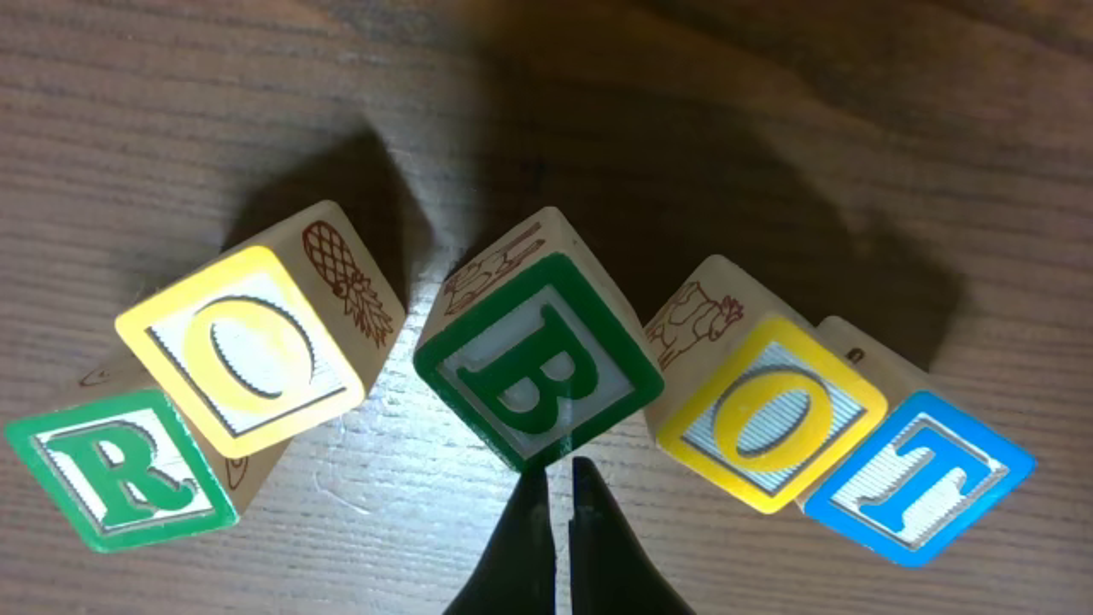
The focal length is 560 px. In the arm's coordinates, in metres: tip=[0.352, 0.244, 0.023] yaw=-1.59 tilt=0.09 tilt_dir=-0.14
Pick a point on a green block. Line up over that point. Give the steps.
Green block: at (111, 455)
Spot straight below the gripper: (539, 412)
Error right in the picture ≈ -0.072 m
Error up in the picture ≈ 0.010 m (as if seen from straight overhead; perspective puts the point's pixel below the landing spot)
Picture right, in the arm's axes = (cos(yaw), sin(yaw)) = (cos(-1.59), sin(-1.59)) = (-0.019, -1.000)
Picture up, in the arm's axes = (-sin(yaw), cos(yaw)) = (1.000, -0.019)
Move = error right × picture right + error up × picture up = -0.072 × (-0.019, -1.000) + 0.010 × (1.000, -0.019) = (0.011, 0.072) m
Target = tip + move = (0.352, 0.244) + (0.011, 0.072) = (0.363, 0.316) m
Distance to move = √(0.011² + 0.072²) = 0.073 m
Lined up already (within 0.02 m)? 0.073 ≥ 0.02, so no
